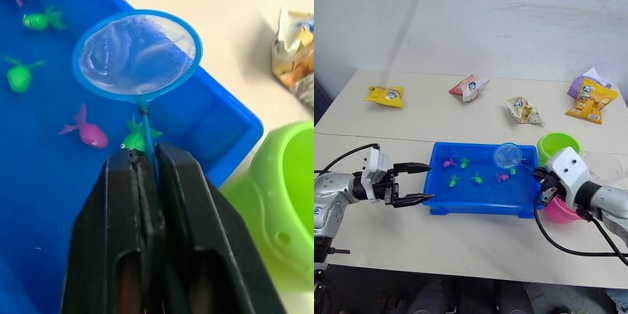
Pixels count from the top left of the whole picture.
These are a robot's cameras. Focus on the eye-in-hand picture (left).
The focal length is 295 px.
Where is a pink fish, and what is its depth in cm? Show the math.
Pixel: (85, 133)
Edge pixels: (75, 121), (105, 146)
Apparent size = √((105 − 75)² + (146 − 121)²) = 39 px
Physical size ≈ 3.4 cm
Depth = focal length × physical size ÷ apparent size = 295 × 3.4 ÷ 39 = 25.7 cm
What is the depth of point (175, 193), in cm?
6.6
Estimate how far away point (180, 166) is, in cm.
7.2
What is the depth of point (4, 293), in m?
0.117
